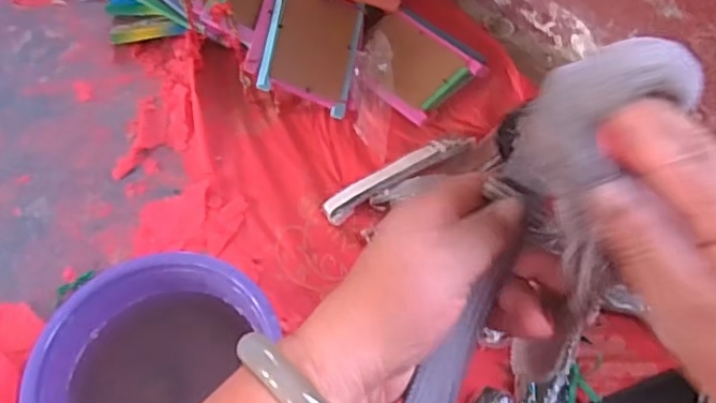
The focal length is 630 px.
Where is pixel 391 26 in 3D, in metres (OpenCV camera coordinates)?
(0.060, -0.313, 1.110)

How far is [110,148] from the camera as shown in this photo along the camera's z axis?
105.3 cm

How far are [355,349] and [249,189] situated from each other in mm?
748

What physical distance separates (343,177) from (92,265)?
1.313 feet

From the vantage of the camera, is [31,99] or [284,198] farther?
[31,99]

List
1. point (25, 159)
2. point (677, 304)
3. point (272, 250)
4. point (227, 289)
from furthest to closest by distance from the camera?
point (25, 159) → point (272, 250) → point (227, 289) → point (677, 304)

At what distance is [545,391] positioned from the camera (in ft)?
2.50

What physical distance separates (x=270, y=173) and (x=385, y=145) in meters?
0.19

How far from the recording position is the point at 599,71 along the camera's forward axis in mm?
253

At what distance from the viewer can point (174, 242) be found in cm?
94.1

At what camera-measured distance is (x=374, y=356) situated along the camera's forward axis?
10.34 inches

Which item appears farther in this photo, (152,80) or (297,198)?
(152,80)

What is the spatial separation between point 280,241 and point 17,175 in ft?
1.51

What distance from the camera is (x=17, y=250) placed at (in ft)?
3.08

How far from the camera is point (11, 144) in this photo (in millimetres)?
1067

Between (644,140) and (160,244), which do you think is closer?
(644,140)

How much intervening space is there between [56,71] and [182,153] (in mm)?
343

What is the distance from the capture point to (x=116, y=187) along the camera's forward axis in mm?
1009

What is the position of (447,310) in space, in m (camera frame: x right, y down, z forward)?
(0.038, 0.046, 0.270)

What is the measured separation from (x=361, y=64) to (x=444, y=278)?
838 mm

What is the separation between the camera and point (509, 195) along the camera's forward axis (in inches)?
11.88

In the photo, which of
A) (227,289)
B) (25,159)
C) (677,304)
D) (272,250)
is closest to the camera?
(677,304)

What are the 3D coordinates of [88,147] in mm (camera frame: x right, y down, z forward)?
(-453, -92, 1053)
